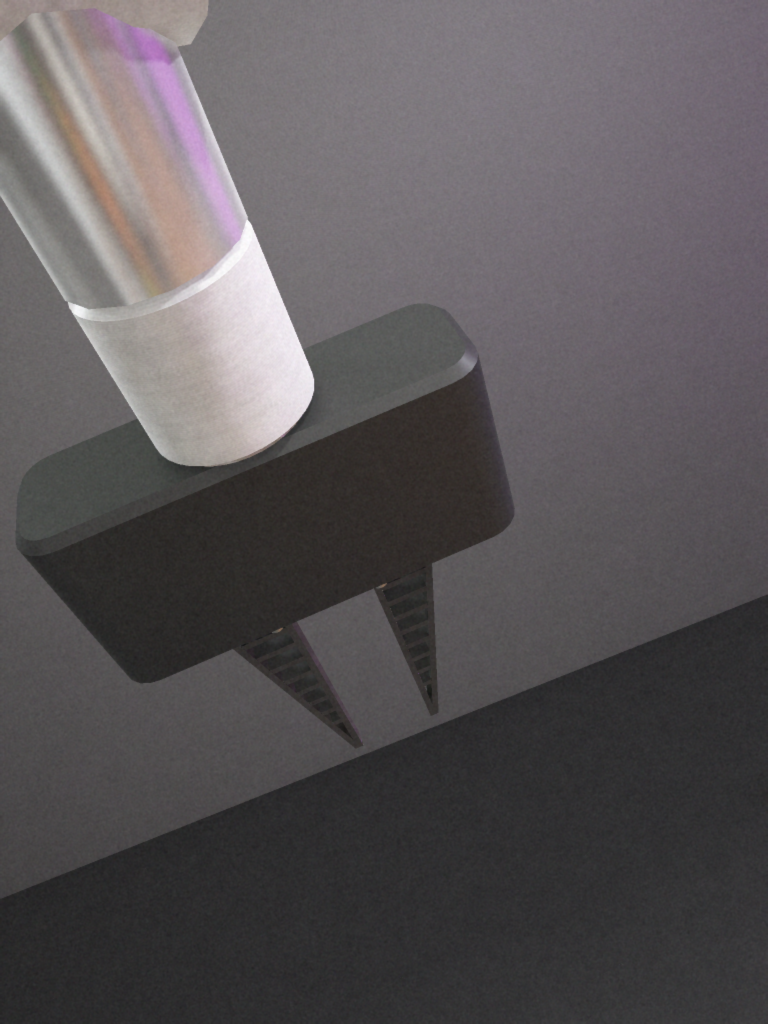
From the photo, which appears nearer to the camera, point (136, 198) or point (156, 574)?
point (136, 198)

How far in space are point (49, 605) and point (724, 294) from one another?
73.89 inches

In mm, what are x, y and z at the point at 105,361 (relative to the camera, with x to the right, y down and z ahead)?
(-64, -34, 193)

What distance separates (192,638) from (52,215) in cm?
12.3

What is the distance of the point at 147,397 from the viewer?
194 millimetres

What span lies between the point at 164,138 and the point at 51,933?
215.5 cm

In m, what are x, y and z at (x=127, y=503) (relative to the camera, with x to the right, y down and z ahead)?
(-0.064, -0.002, 0.210)

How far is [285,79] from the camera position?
1915 millimetres

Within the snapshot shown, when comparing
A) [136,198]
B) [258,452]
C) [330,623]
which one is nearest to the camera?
[136,198]

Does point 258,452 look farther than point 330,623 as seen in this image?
No

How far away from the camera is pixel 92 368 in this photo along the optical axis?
6.378 feet

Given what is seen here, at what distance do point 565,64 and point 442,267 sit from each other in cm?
56.2

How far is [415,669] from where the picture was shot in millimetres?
309

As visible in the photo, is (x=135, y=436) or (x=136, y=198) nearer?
(x=136, y=198)

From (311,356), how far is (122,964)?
6.116ft

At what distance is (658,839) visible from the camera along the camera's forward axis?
1.60 m

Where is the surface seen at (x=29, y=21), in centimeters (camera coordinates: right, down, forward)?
(-5.8, -8.0, 13.8)

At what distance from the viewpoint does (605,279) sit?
214.7 centimetres

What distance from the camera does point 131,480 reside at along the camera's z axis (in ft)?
0.71

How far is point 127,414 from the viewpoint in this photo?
6.486 feet

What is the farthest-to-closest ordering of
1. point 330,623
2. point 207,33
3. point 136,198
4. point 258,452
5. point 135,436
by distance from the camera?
point 330,623
point 207,33
point 135,436
point 258,452
point 136,198

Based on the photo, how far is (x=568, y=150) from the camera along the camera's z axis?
2.07 meters

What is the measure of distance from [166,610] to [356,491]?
0.203 ft
